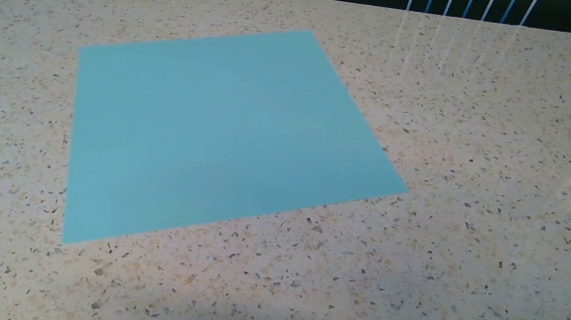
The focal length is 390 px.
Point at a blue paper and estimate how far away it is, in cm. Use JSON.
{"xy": [218, 129], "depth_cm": 25.1}
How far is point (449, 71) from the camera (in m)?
0.306
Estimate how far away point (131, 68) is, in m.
0.288
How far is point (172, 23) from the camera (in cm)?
33.2
